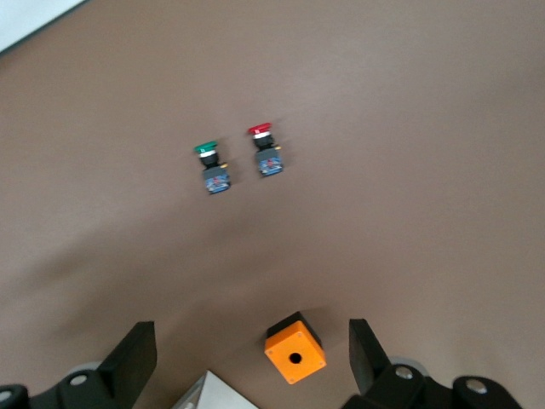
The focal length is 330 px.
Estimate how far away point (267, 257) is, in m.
0.57
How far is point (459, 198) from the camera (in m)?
0.54
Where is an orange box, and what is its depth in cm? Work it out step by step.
Pixel: (294, 349)
Edges: (277, 324), (310, 373)
Size in pixels = sqrt((310 - 277)^2 + (373 - 324)^2) = 59 px
Real size ≈ 9.7 cm
Distance = focal length * real size / size in pixels = 330 * 9.7 / 59 = 54.3 cm
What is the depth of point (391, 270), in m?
0.57
